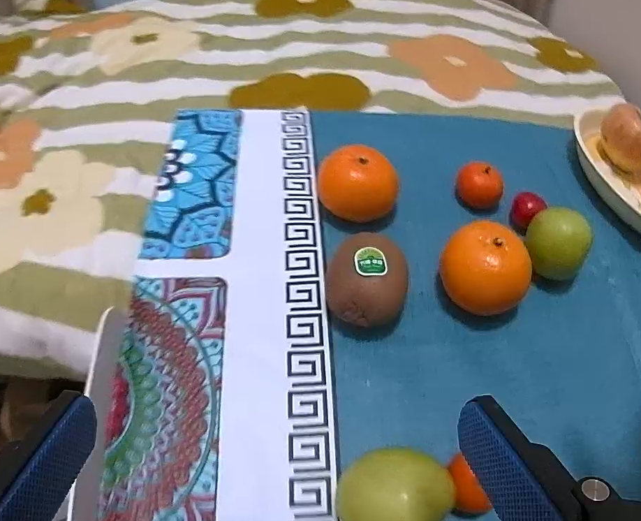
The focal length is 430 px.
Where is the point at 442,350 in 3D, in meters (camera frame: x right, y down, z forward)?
(0.076, 0.054, 0.254)

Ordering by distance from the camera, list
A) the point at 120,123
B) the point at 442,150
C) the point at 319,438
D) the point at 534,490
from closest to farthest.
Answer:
1. the point at 534,490
2. the point at 319,438
3. the point at 442,150
4. the point at 120,123

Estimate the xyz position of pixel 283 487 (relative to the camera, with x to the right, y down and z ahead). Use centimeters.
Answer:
(-1.7, 11.8, 20.1)

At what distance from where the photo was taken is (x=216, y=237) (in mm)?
298

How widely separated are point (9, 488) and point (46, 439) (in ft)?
0.060

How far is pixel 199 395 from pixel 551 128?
0.440 m

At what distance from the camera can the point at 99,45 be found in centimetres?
83.6

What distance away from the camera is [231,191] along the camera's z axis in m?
0.326

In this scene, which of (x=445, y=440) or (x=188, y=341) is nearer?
(x=445, y=440)

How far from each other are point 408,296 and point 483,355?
63 millimetres

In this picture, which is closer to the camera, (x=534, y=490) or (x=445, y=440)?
(x=534, y=490)

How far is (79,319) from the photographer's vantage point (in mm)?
472

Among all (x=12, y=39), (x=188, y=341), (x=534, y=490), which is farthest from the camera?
(x=12, y=39)

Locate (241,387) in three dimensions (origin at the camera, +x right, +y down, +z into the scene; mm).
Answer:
(-44, 72, 233)

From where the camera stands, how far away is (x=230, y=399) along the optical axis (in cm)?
22.9

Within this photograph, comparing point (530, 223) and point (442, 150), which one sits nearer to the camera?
point (530, 223)

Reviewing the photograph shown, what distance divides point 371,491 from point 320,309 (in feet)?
0.415

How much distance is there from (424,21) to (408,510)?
109.9 cm

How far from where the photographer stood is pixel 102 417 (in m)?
0.199

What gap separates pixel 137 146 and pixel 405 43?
624 millimetres

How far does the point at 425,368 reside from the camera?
0.247 meters

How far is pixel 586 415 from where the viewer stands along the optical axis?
0.742ft

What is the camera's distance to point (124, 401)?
8.55 inches
